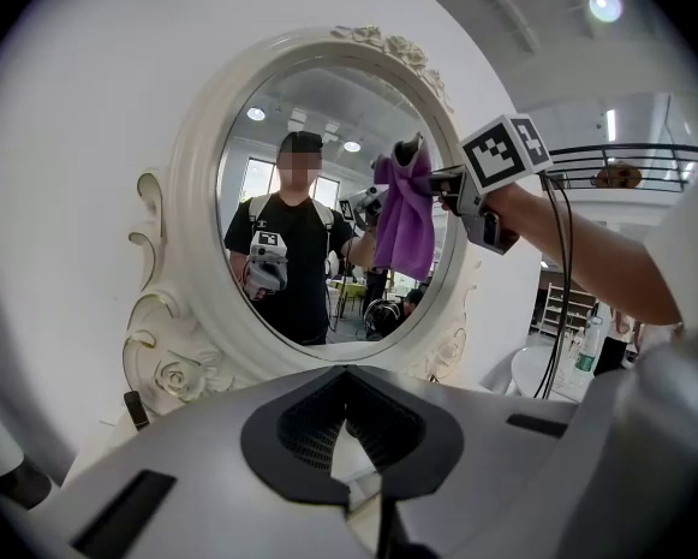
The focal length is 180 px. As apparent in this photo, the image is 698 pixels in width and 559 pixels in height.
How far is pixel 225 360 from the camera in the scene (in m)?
0.18

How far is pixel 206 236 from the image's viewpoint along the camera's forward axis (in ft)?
0.50

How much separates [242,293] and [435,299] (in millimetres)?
358

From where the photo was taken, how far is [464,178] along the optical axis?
0.574 ft

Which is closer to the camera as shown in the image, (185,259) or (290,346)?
(185,259)

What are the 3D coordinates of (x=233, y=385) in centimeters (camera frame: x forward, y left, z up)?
(19.3, 15.0, -13.9)

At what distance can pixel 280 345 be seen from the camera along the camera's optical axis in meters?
0.22

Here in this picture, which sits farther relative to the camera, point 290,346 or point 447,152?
point 447,152

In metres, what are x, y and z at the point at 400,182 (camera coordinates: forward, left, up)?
(0.278, -0.087, 0.163)

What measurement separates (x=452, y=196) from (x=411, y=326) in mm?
252

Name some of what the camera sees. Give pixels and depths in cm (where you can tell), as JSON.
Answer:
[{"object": "cloth", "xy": [406, 221], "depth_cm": 29.4}, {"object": "mirror", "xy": [312, 180]}]

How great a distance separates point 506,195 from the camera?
0.17m

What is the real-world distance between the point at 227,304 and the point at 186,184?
0.439ft

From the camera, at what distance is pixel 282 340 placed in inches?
9.34

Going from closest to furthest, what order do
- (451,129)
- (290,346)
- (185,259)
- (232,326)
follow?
(185,259) < (232,326) < (290,346) < (451,129)

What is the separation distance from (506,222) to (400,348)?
275mm

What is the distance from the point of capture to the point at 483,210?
0.19 m

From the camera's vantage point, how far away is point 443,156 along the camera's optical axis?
35.7 centimetres
